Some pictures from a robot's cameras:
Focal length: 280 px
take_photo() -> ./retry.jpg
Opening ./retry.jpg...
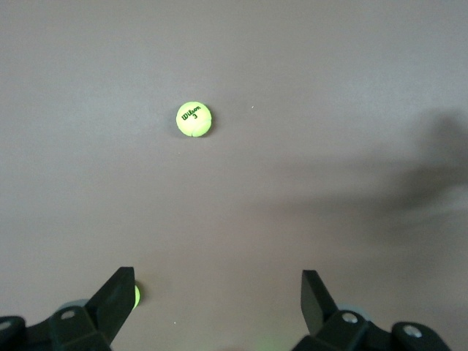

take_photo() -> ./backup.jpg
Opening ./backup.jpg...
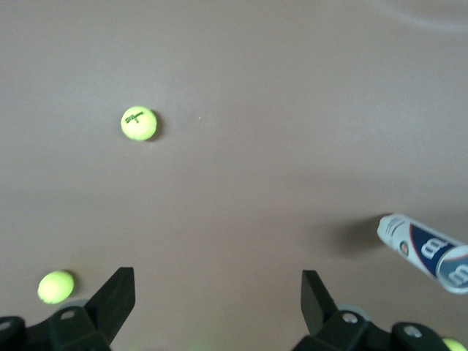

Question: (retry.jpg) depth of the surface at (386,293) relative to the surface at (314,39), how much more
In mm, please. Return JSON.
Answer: {"answer_mm": 91}

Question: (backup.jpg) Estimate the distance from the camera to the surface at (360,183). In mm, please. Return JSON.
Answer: {"answer_mm": 627}

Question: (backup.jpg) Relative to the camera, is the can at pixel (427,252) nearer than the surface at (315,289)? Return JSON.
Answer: {"answer": false}

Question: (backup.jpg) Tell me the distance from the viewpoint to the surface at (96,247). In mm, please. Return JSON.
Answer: {"answer_mm": 655}

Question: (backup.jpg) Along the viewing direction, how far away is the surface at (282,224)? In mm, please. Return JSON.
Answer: {"answer_mm": 641}

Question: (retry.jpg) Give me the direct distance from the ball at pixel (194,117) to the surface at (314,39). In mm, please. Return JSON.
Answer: {"answer_mm": 295}

